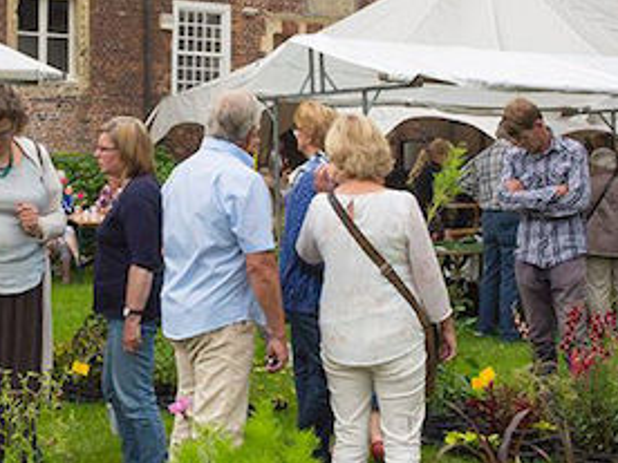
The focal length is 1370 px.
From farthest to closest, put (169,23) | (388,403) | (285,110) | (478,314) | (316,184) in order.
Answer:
(169,23)
(285,110)
(478,314)
(316,184)
(388,403)

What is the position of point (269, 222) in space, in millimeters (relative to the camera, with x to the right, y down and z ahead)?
(-147, -34, 5291)

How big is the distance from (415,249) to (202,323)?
89 cm

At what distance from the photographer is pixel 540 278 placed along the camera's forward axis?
28.2ft

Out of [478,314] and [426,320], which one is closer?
[426,320]

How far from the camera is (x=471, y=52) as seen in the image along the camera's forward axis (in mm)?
12179

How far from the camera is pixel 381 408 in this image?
16.7 ft

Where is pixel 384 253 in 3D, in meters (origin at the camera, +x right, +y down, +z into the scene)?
(0.27, 0.08, 5.03)

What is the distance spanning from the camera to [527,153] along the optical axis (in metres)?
8.73

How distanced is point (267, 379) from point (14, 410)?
399 centimetres

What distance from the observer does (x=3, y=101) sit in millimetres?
5470

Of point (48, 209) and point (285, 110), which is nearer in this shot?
point (48, 209)

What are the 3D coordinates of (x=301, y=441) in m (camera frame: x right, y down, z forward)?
(-0.03, 0.70, 4.60)

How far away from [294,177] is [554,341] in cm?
298

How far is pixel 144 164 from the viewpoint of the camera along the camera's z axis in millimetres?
6207

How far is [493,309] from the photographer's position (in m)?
12.9

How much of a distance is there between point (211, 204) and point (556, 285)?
3.75m

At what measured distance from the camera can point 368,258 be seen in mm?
5016

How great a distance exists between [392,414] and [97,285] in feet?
6.11

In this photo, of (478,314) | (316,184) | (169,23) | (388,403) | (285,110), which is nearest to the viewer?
(388,403)

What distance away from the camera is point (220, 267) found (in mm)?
5328

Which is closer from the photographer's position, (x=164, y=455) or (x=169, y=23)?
(x=164, y=455)

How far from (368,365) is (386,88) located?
6298mm
